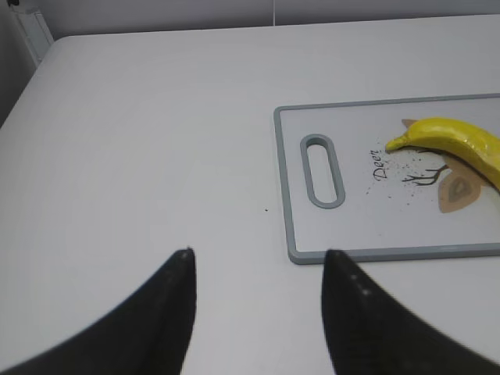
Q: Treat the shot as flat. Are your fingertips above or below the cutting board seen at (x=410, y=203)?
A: below
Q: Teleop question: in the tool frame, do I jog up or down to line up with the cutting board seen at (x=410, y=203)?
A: down
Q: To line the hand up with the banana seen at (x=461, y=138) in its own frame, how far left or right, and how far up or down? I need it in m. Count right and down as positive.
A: [0.223, 0.036]
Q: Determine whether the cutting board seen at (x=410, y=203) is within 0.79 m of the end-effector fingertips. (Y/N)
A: Y
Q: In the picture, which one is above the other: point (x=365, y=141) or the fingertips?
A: point (x=365, y=141)
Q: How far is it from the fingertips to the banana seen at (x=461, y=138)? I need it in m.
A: 0.381
